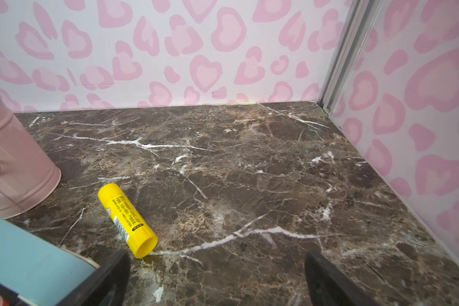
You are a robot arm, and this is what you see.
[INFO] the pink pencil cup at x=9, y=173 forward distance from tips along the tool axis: 11.0 centimetres
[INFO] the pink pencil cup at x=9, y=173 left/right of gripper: left
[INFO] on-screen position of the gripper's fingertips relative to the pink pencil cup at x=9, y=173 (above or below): below
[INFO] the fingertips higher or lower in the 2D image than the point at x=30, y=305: higher
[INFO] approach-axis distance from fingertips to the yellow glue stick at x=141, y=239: 6.3 centimetres
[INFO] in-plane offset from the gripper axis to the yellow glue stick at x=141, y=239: left 7.5 centimetres, down 6.1 centimetres
